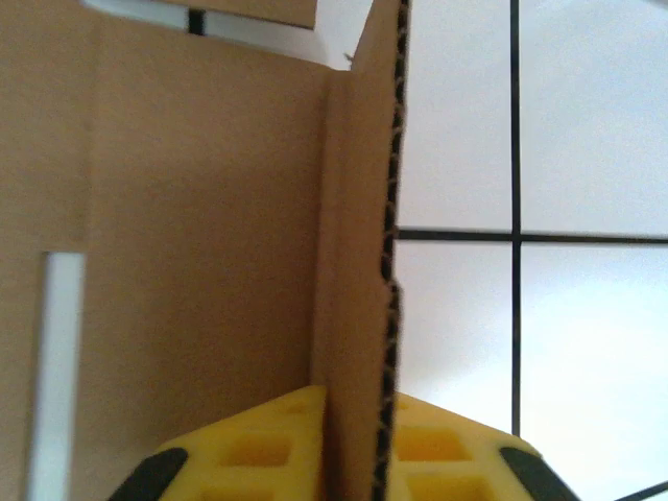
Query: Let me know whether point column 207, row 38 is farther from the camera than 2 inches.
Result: yes
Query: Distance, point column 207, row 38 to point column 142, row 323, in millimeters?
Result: about 66 millimeters
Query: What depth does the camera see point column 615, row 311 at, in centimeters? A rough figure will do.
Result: about 15 centimeters
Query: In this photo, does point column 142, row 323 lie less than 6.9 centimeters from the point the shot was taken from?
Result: no
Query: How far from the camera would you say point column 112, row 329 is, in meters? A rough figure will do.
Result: about 0.09 meters
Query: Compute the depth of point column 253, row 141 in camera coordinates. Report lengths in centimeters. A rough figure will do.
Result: about 10 centimeters
